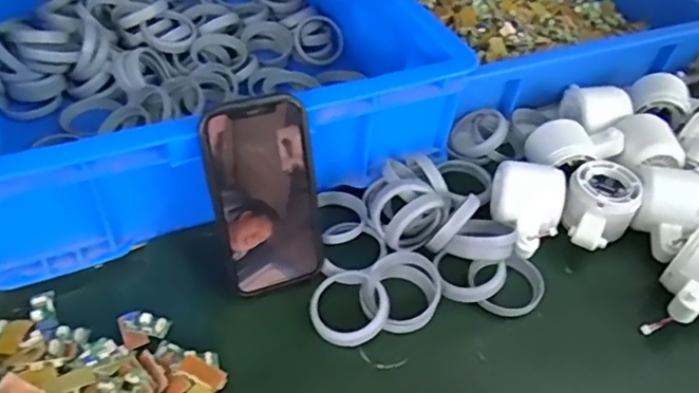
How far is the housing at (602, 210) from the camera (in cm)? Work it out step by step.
Opposite edges: (602, 159), (602, 248)
Actual size parallel to the image plane ≈ 7.7 cm
Size in pixels = 248 - 159 = 89 px
Focal length ≈ 590 px
Depth = focal length · actual size / size in pixels = 590 · 7.7 / 89 = 51.0 cm
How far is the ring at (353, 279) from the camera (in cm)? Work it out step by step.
Opposite edges: (309, 308), (389, 308)
Actual size parallel to the image plane ≈ 6.1 cm
Size in pixels = 389 - 309 = 80 px
Depth = focal length · actual size / size in pixels = 590 · 6.1 / 80 = 45.0 cm
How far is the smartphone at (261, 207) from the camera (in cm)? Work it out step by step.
Opposite edges: (247, 98), (274, 288)
Actual size parallel to the image plane ≈ 14.2 cm
Size in pixels = √((274 - 247)² + (288 - 98)²) = 192 px
Depth = focal length · actual size / size in pixels = 590 · 14.2 / 192 = 43.6 cm
